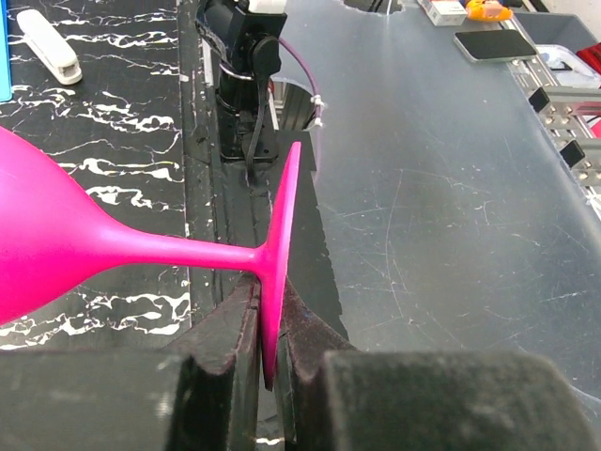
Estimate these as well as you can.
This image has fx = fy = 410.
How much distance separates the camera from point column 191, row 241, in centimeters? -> 12 cm.
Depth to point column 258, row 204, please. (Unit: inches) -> 18 in.
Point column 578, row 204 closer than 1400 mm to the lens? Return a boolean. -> True
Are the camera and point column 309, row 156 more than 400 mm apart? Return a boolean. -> True
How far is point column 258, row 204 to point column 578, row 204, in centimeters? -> 44 cm.
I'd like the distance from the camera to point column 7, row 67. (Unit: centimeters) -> 47 cm.
